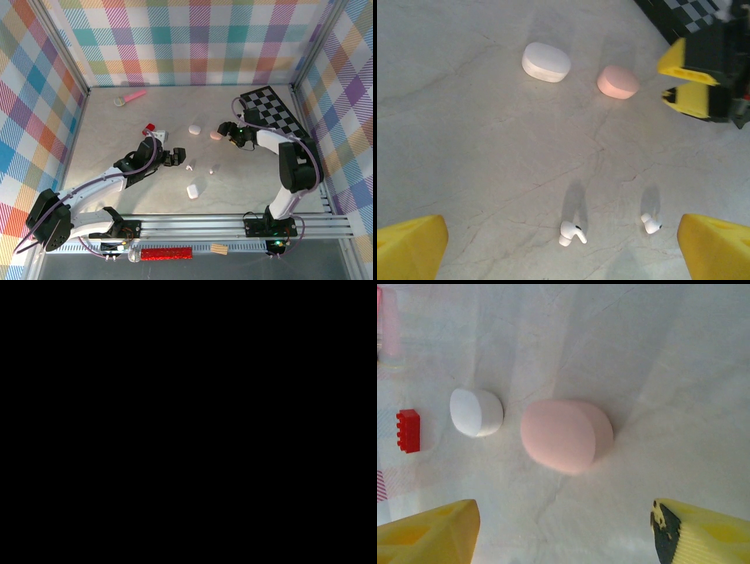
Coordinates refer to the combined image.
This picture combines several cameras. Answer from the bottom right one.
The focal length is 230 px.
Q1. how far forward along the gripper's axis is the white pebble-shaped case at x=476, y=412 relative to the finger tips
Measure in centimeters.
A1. About 10.5 centimeters

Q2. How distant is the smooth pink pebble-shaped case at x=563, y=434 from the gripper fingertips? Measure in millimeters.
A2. About 46 millimeters

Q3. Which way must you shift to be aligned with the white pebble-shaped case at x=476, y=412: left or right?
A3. Left

